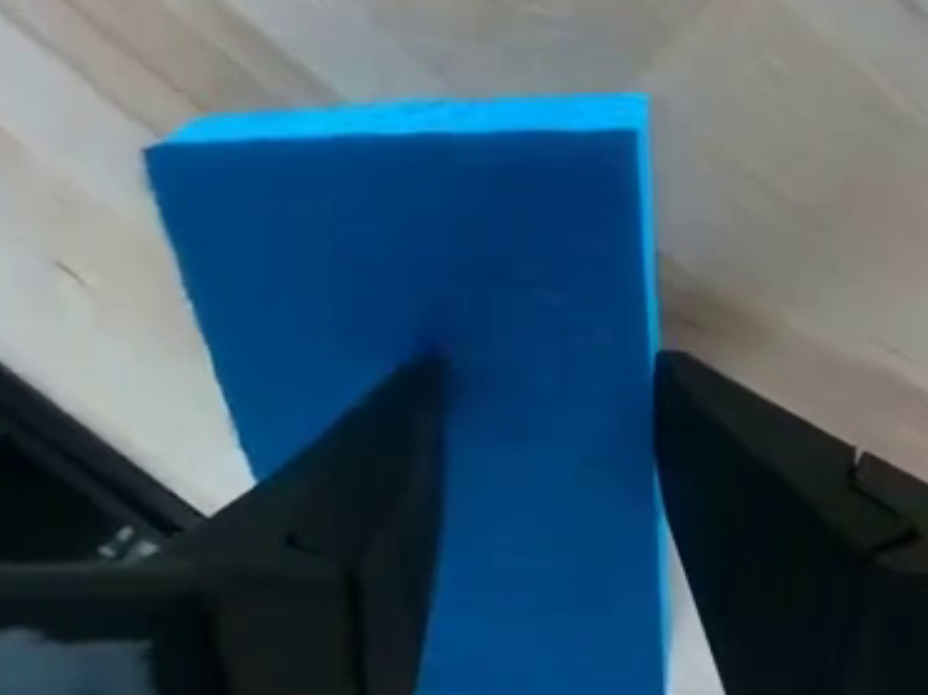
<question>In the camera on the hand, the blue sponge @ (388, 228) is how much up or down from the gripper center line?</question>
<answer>Looks like 26 millimetres up.</answer>
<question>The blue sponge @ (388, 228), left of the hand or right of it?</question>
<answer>It's left for the blue sponge @ (388, 228).</answer>
